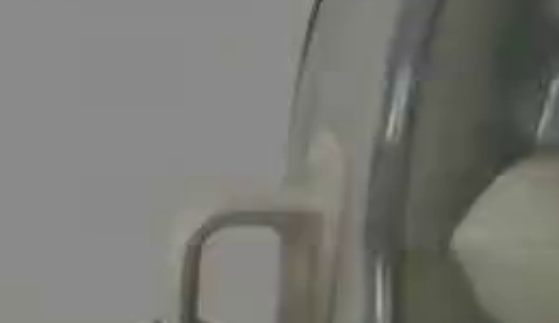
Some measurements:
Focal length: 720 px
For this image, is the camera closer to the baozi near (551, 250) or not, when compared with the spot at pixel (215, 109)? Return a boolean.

true

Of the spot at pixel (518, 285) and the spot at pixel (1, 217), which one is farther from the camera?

the spot at pixel (1, 217)

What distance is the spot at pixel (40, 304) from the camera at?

around 0.503 metres

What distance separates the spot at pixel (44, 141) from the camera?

around 0.488 metres

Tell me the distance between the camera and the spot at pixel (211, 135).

around 0.502 metres

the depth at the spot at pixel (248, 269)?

around 0.519 metres

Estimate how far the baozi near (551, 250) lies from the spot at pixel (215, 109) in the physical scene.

around 0.281 metres

